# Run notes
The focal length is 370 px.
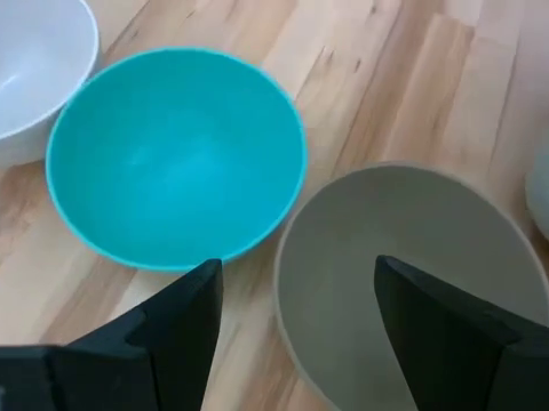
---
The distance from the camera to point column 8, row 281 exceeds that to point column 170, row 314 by 0.18m.
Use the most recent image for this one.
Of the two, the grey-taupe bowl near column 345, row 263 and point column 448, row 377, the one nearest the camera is point column 448, row 377.
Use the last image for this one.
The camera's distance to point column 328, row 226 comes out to 0.24m.
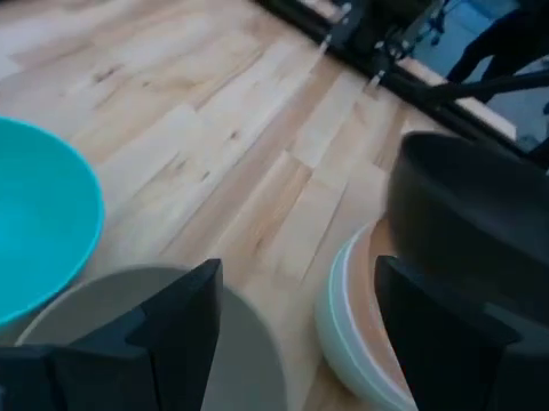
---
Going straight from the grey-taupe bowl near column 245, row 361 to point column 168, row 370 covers 0.19m.
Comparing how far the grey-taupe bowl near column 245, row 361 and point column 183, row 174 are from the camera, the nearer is the grey-taupe bowl near column 245, row 361.
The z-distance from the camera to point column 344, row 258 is 0.27m.
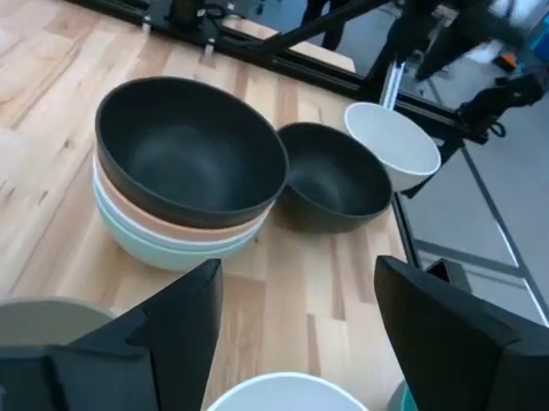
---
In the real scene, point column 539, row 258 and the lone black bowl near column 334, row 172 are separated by 2.01m, point to point.
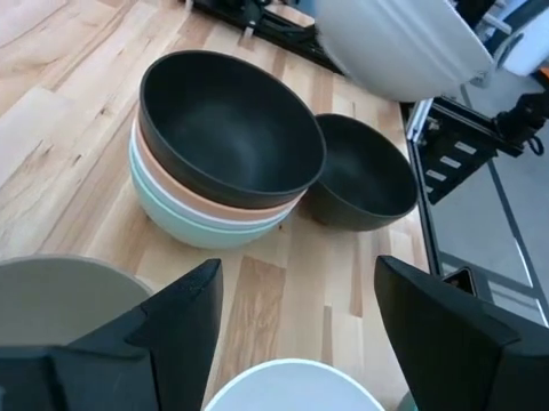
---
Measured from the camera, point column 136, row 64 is 0.48m away.
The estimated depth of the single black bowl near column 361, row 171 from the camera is 0.48m.
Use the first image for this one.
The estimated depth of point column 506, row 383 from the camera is 0.06m.
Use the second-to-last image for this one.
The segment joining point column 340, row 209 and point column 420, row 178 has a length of 0.13m.
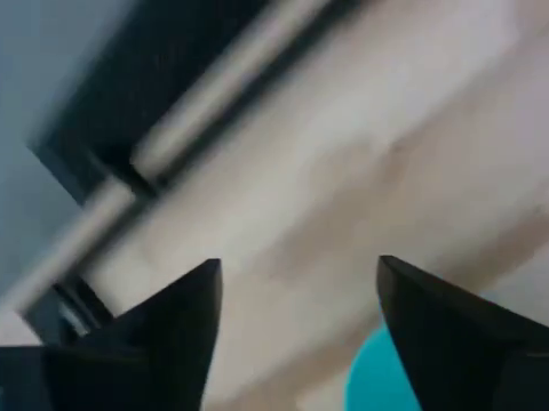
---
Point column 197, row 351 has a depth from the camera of 0.08m.
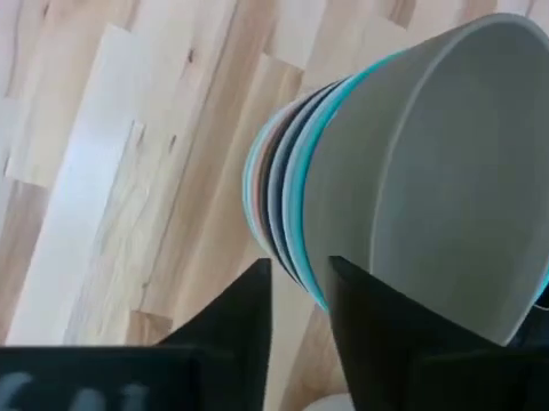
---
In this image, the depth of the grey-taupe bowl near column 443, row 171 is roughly 0.18m.
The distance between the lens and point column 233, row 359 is 0.05m.
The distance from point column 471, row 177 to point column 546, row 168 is 0.03m.
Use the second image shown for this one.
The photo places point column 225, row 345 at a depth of 0.25m.
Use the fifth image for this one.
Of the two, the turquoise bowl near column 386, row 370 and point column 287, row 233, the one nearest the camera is the turquoise bowl near column 386, row 370.
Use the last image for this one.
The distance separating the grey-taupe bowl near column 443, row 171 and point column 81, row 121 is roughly 0.28m.
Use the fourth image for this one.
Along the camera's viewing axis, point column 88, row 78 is 0.43m out.
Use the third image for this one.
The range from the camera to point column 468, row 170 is 2.33m.
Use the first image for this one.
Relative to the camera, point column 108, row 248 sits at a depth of 0.20m.
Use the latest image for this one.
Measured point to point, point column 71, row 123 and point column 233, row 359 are 0.32m apart.
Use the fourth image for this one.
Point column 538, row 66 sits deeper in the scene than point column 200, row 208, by 3.42m.
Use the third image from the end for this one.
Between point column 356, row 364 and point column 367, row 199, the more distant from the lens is point column 367, row 199.
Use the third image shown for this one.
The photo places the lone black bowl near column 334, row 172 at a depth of 0.49m.
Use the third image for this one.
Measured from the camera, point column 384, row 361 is 0.36m away.
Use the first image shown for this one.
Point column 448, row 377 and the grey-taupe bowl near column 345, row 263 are 0.20m apart.
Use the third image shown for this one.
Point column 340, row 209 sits 0.47m from the camera.
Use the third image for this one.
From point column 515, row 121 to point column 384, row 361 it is 3.53m.
